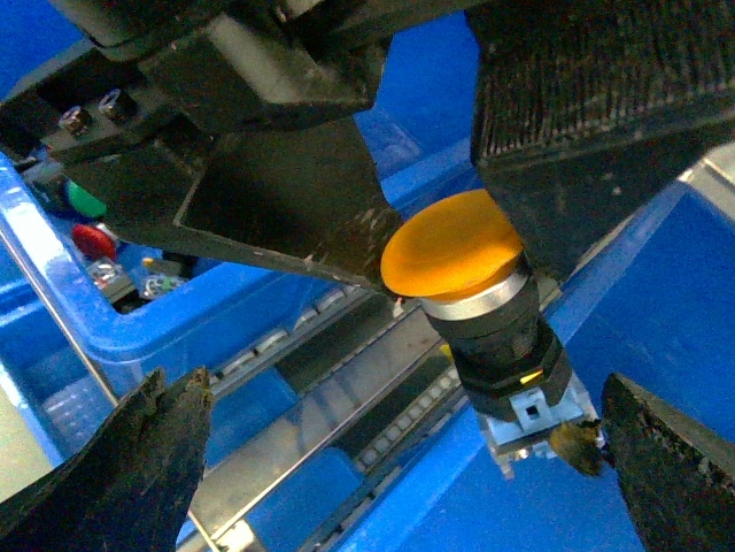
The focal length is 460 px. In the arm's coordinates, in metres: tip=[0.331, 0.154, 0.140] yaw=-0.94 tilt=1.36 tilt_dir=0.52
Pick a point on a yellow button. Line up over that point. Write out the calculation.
Yellow button: pixel (461, 246)
Going straight down, the gripper lands at: (403, 384)
Error right in the image ≈ 0.010 m
Error up in the image ≈ 0.034 m
Image right, in the arm's axes = (cos(yaw), sin(yaw)) = (cos(-0.94), sin(-0.94)) = (0.590, -0.808)
Image up, in the arm's axes = (-sin(yaw), cos(yaw)) = (0.808, 0.590)
Move = error right · image right + error up · image up = 0.010 · (0.590, -0.808) + 0.034 · (0.808, 0.590) = (0.033, 0.012) m
Goal = tip + move = (0.331, 0.154) + (0.033, 0.012) = (0.364, 0.166) m
Length of the move = √(0.033² + 0.012²) = 0.035 m
Lined up to begin with (within 0.02 m)? 0.035 ≥ 0.02, so no
